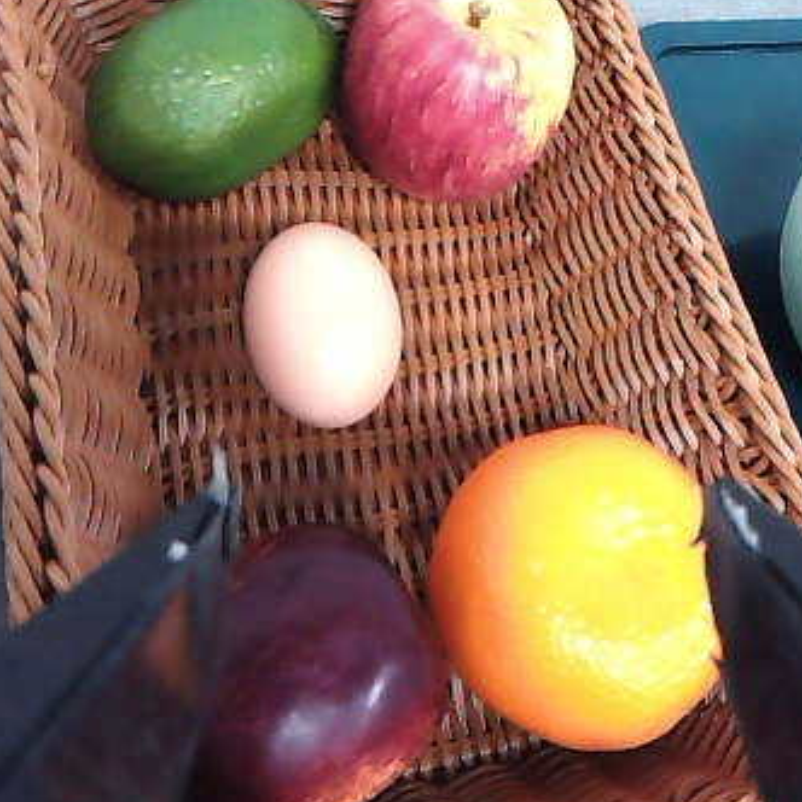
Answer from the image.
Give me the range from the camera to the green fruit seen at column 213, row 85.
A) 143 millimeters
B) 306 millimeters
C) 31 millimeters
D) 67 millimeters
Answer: B)
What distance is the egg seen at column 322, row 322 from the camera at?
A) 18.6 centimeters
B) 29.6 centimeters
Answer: B)
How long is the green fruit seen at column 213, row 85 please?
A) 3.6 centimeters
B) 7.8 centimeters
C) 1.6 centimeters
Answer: B)
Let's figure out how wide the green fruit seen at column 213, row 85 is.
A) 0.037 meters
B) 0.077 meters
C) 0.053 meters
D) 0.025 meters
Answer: C)
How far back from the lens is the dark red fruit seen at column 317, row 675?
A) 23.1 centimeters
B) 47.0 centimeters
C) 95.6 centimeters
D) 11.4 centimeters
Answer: A)
